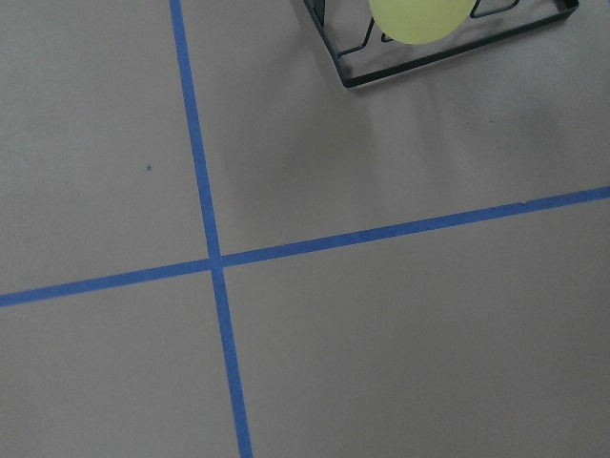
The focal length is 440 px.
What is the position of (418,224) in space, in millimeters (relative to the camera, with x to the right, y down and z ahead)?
(93, -5, 362)

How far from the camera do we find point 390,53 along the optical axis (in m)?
0.379

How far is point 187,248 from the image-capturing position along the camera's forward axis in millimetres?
352

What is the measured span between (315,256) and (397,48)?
19.2 cm

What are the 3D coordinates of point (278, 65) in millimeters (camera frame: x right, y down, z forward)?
(-22, -139, 373)

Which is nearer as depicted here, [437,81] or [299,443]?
[299,443]

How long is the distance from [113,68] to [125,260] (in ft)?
0.525

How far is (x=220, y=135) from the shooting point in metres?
0.364

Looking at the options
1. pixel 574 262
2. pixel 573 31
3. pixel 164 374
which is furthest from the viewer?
pixel 573 31

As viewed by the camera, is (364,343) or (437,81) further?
(437,81)

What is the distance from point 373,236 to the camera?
36.0cm

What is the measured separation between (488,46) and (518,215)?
5.88 inches

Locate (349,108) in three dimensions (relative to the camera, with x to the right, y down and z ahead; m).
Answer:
(0.037, -0.103, 0.371)

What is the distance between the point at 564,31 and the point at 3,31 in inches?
18.95

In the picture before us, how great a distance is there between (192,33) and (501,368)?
375 millimetres

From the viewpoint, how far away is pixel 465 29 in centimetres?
38.1

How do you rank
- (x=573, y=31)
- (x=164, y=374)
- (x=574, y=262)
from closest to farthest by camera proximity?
(x=164, y=374)
(x=574, y=262)
(x=573, y=31)

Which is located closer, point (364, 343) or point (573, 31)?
point (364, 343)

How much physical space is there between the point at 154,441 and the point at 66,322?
114 millimetres

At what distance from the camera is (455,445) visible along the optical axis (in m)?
0.347

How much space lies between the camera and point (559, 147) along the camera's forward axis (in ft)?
1.238

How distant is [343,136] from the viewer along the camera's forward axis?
0.368m

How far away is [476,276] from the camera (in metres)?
0.361
